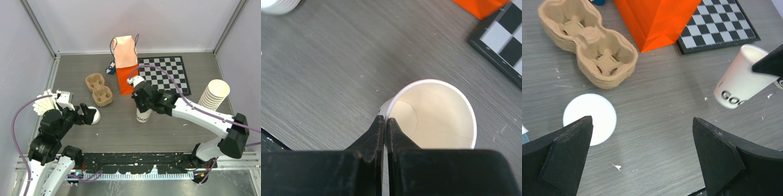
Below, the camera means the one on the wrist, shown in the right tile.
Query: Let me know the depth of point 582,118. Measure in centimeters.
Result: It's roughly 13.4 cm from the lens.
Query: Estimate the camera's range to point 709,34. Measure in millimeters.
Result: Around 538 mm.
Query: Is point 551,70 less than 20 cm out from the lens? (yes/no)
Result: No
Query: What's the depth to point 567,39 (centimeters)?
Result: Roughly 32.3 cm from the viewpoint.
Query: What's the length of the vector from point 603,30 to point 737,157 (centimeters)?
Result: roughly 35.2 cm
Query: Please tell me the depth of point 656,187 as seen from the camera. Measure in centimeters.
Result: 35.9 cm, roughly.
